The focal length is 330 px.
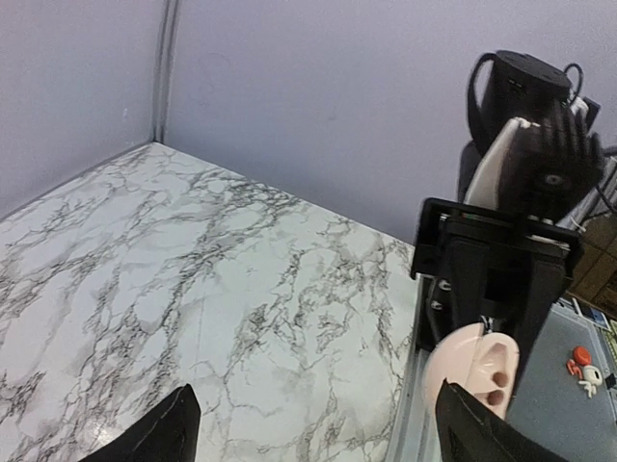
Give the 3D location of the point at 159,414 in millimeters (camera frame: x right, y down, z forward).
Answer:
(-42, 47, 72)

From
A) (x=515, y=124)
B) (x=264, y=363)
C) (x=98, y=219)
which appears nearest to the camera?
(x=515, y=124)

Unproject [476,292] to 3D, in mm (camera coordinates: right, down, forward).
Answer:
(77, 26, 141)

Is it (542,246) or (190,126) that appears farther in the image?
(190,126)

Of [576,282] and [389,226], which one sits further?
[576,282]

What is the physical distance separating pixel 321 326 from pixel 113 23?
70.7 cm

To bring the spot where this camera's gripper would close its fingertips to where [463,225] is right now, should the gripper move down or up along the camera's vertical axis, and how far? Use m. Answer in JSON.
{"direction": "up", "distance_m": 0.059}

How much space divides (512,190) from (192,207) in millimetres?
552

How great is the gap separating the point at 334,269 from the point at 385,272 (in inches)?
3.79

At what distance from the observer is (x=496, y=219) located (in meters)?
0.159

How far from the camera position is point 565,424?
366 millimetres

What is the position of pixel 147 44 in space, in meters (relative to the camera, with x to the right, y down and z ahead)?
(-0.390, -0.452, 0.602)

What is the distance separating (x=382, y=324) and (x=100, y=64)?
2.407ft

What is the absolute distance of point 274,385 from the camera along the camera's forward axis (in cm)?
34.7

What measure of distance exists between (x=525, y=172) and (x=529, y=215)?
33 mm

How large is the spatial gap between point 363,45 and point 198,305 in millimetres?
535

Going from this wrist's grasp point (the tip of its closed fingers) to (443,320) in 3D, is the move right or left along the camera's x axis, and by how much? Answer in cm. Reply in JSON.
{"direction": "right", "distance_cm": 7.4}

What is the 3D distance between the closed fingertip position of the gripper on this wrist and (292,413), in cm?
27.4

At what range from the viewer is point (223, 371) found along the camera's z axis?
1.134ft

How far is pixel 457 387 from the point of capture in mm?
84

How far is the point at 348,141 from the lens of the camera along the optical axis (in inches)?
25.56

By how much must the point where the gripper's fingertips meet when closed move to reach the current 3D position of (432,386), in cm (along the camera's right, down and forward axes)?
(4.8, 0.9, 2.7)

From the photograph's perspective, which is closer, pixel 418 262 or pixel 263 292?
pixel 418 262

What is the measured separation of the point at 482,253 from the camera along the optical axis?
5.84 inches

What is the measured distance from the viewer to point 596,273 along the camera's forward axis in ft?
6.787

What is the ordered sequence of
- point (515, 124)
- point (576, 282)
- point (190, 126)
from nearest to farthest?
point (515, 124) → point (190, 126) → point (576, 282)

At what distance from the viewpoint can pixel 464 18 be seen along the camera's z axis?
450 millimetres
